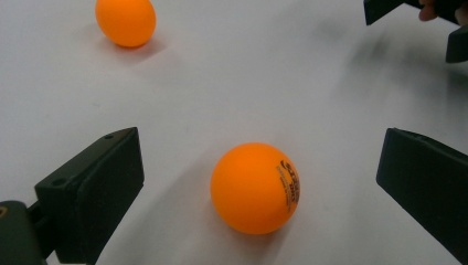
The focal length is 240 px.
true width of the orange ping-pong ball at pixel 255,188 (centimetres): 3.7
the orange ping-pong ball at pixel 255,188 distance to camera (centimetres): 9.3
